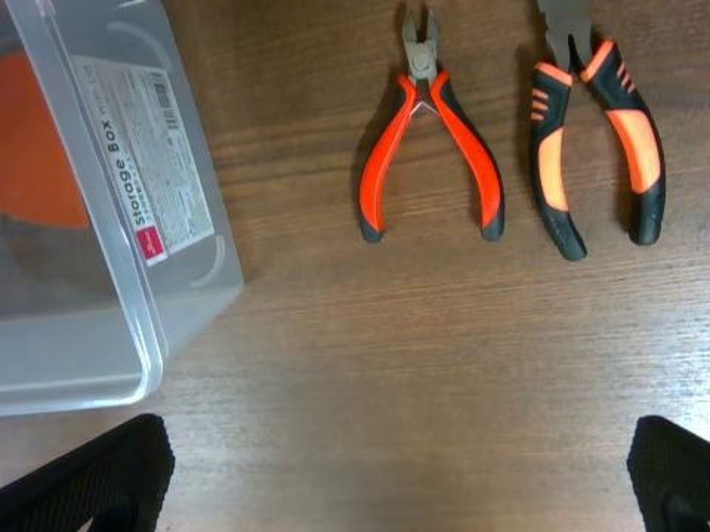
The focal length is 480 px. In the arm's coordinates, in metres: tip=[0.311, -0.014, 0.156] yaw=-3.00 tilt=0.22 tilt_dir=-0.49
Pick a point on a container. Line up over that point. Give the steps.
Container: pixel (68, 308)
Going straight down, the gripper lands at: (456, 239)
Error right in the picture ≈ -0.253 m
Error up in the picture ≈ -0.060 m
Picture right, in the arm's axes = (cos(yaw), sin(yaw)) = (cos(-3.00), sin(-3.00)) = (-0.990, -0.141)
Picture up, in the arm's axes = (-sin(yaw), cos(yaw)) = (0.141, -0.990)
Move = error right · picture right + error up · picture up = -0.253 · (-0.990, -0.141) + (-0.060) · (0.141, -0.990) = (0.242, 0.095) m
New position = tip + move = (0.311, -0.014) + (0.242, 0.095) = (0.553, 0.081) m
Length of the move = √(0.242² + 0.095²) = 0.260 m
Lined up before the move (within 0.02 m)? 0.260 ≥ 0.02, so no
